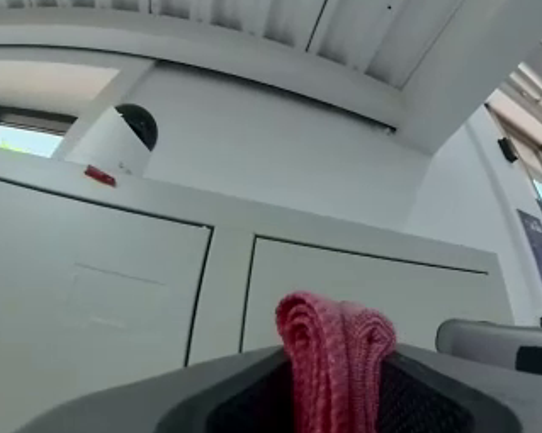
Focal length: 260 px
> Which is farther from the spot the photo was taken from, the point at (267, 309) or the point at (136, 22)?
the point at (136, 22)
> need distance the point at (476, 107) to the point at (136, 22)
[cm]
143.7 cm
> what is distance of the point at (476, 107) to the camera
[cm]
80.0 cm
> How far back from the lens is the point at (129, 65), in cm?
90.6 cm
